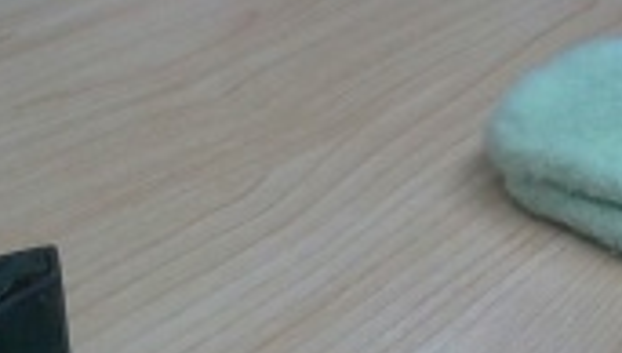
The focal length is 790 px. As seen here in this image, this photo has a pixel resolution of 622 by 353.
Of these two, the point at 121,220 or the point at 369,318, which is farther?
the point at 121,220

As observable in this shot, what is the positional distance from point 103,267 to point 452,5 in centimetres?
17.7

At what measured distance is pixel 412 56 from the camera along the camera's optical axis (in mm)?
277

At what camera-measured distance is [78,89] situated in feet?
0.924

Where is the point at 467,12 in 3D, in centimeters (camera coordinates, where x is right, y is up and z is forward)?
(6.0, 6.1, 30.2)

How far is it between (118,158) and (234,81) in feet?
0.172

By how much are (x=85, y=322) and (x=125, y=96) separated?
108 millimetres

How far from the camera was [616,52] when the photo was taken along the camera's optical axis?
8.17 inches

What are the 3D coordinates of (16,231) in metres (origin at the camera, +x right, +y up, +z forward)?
(-0.078, -0.015, 0.216)

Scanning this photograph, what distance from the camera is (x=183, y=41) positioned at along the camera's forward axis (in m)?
0.305

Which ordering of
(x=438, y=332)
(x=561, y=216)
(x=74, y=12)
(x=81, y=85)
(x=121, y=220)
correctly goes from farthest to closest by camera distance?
(x=74, y=12) > (x=81, y=85) > (x=121, y=220) > (x=561, y=216) > (x=438, y=332)

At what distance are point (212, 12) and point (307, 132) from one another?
0.336ft

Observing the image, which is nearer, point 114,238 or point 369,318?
point 369,318

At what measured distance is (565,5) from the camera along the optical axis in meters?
0.301

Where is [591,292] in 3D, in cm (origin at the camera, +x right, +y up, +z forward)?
(6.4, -2.6, 17.4)

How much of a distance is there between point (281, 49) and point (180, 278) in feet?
0.403

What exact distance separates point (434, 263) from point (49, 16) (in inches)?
8.58

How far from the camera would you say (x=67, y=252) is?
0.207m

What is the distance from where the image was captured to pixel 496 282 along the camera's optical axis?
0.180m

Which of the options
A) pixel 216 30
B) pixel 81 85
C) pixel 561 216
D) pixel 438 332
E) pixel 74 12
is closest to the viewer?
pixel 438 332

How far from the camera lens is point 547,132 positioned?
19.0cm

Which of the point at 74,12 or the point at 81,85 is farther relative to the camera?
the point at 74,12

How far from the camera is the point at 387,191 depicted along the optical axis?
0.215 m
